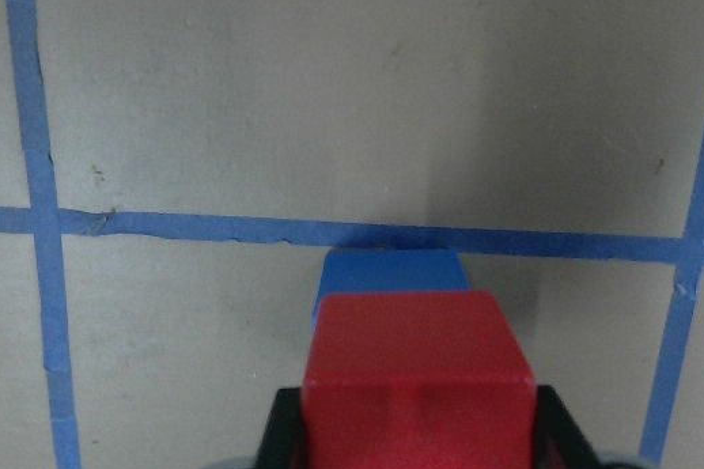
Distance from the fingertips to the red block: 3cm.
